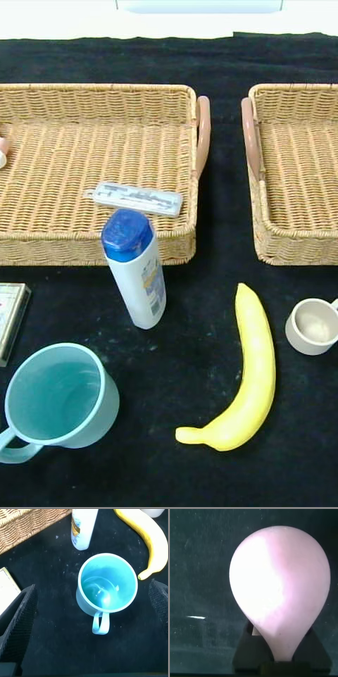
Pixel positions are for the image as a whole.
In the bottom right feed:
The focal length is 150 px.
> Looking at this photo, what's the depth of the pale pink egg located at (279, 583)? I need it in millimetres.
Roughly 73 mm
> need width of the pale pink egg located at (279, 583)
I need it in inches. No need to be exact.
Roughly 2 in
